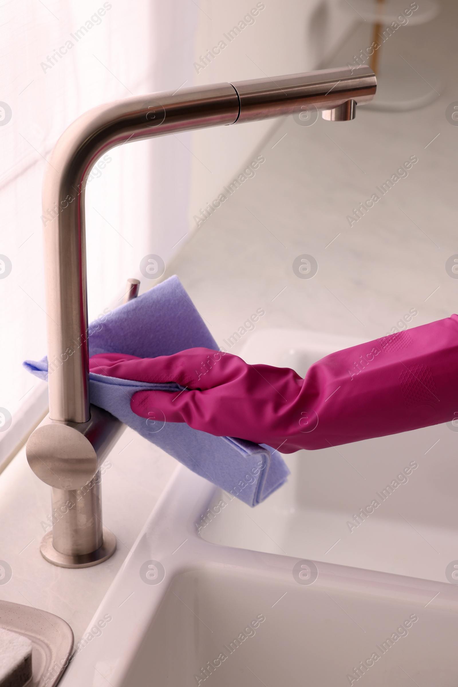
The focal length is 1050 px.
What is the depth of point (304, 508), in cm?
100.0
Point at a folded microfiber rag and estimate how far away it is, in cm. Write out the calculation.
Pixel: (180, 441)
Endpoints: (114, 311), (258, 503)
Size in pixels = √((258 - 114)² + (503 - 311)²) = 240 px
Actual size ≈ 17.3 cm
Depth = focal length · actual size / size in pixels = 1050 · 17.3 / 240 = 75.7 cm
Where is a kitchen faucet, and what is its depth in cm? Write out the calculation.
Pixel: (67, 299)
Endpoints: (43, 553), (211, 86)
Size in pixels = √((211 - 43)² + (553 - 86)²) = 496 px
Actual size ≈ 30.6 cm
Depth = focal length · actual size / size in pixels = 1050 · 30.6 / 496 = 64.8 cm
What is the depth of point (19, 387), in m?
0.96
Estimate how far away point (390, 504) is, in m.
0.99
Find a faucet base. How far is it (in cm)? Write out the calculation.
Pixel: (80, 557)
Endpoints: (41, 554), (115, 549)
Size in pixels = √((115 - 41)² + (554 - 549)²) = 74 px
Actual size ≈ 5.2 cm
Depth = focal length · actual size / size in pixels = 1050 · 5.2 / 74 = 73.8 cm
